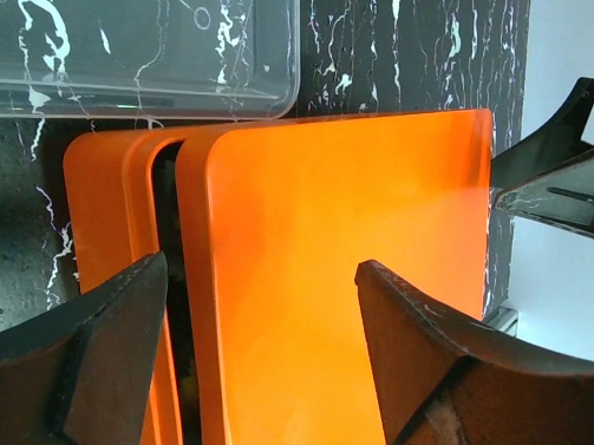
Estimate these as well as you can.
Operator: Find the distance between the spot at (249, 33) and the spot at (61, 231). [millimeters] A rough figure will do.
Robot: Roughly 149 mm.
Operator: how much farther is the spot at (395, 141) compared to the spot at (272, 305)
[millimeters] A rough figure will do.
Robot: Roughly 68 mm.
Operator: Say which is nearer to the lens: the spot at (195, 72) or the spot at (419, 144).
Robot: The spot at (195, 72).
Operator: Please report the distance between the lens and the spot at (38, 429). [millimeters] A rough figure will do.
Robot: Roughly 66 mm.
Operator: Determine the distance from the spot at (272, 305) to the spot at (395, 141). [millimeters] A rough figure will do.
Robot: Roughly 120 mm.
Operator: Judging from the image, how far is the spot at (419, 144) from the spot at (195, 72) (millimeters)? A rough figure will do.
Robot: Roughly 137 mm.
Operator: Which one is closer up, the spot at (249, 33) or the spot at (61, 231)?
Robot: The spot at (61, 231).
